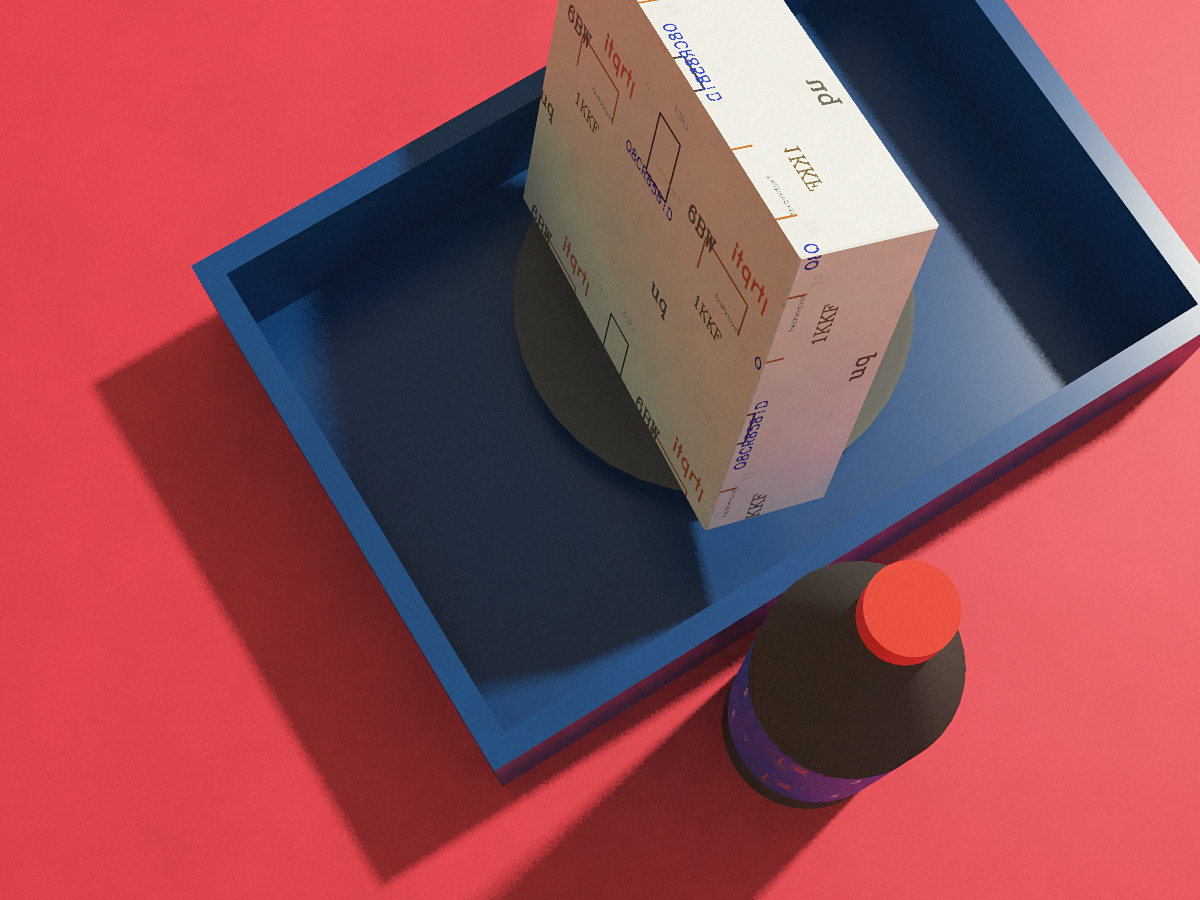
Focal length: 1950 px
How far would I have to move to get from the box at (724, 236) to the bottle at (846, 681) in a straight line?
[A] 29.0 cm [B] 47.1 cm [C] 11.0 cm [D] 17.9 cm
D
Between point (595, 68) and the bottle at (846, 681), which is further from where the shot was taken?
[A] the bottle at (846, 681) [B] point (595, 68)
B
With point (757, 368) as zero, what's the depth of point (69, 29)?
[A] 23.8 cm [B] 50.1 cm
A
From where this photo was taken, how far away is point (211, 131)?
[A] 226.6 cm [B] 147.2 cm [C] 62.1 cm [D] 95.6 cm
D
From the camera, how far is point (858, 438)?
[A] 91.5 cm [B] 185.3 cm [C] 45.2 cm
A
Which one's further back, point (564, 523) or the box at (724, 236)?
[A] the box at (724, 236) [B] point (564, 523)
B
Depth of point (1085, 223) from the viewer?
[A] 91.6 cm [B] 55.1 cm
A
Estimate the true distance between point (757, 368) and point (564, 523).
[A] 13.2 cm [B] 19.9 cm [C] 8.8 cm [D] 5.9 cm
B
